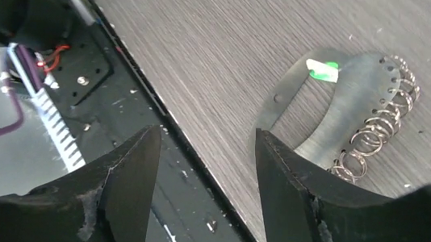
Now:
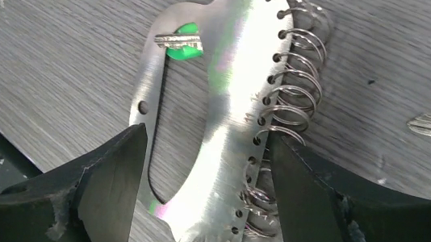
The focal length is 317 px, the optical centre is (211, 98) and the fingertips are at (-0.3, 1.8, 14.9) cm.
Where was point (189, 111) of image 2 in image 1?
[306, 110]
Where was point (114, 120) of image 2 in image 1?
[246, 96]
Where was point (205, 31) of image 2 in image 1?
[342, 71]
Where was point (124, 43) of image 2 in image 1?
[275, 53]
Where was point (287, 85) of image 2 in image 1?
[381, 118]
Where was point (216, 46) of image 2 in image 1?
[346, 81]
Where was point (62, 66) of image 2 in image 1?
[220, 48]
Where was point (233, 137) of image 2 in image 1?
[336, 136]
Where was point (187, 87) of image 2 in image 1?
[311, 96]
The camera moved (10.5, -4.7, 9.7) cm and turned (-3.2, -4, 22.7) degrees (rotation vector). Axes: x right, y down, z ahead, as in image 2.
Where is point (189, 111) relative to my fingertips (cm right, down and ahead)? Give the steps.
In image 1: (306, 110)
Lens distortion: small
Corrected for the turn = (306, 110) rotated by (3.2, 4, -22.7) degrees = (324, 50)
Shift in x = 324 - 189 = 135 px
Pixels from centre = 324 - 211 = 113 px
Depth = (focal length × move right - pixels from centre × move ahead) / shift = (317 × 10.5 - 113 × 9.7) / 135 = (3328.5 - 1096.1) / 135 = 2232.4 / 135 = 16.5 cm
Right of the camera = (x - centre x) × depth / focal length = (189 - 211) × 16.5 / 317 = -1.1 cm
Down from the camera = (y - centre y) × depth / focal length = (111 - 98) × 16.5 / 317 = 0.7 cm
From the fingertips = (right, down, depth) - fingertips = (-1.1, 0.7, 16.5) - (-0.3, 1.8, 14.9) = (-0.8, -1.1, 1.6) cm
Would the fingertips close on that exact spot? no
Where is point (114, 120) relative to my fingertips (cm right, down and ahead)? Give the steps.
In image 1: (246, 96)
Lens distortion: small
Corrected for the turn = (246, 96) rotated by (3.2, 4, -22.7) degrees = (261, 61)
Shift in x = 261 - 114 = 147 px
Pixels from centre = 261 - 211 = 50 px
Depth = (focal length × move right - pixels from centre × move ahead) / shift = (317 × 10.5 - 50 × 9.7) / 147 = (3328.5 - 485) / 147 = 2843.5 / 147 = 19.3 cm
Right of the camera = (x - centre x) × depth / focal length = (114 - 211) × 19.3 / 317 = -5.9 cm
Down from the camera = (y - centre y) × depth / focal length = (120 - 98) × 19.3 / 317 = 1.3 cm
From the fingertips = (right, down, depth) - fingertips = (-5.9, 1.3, 19.3) - (-0.3, 1.8, 14.9) = (-5.6, -0.5, 4.4) cm
Would the fingertips close on that exact spot? no
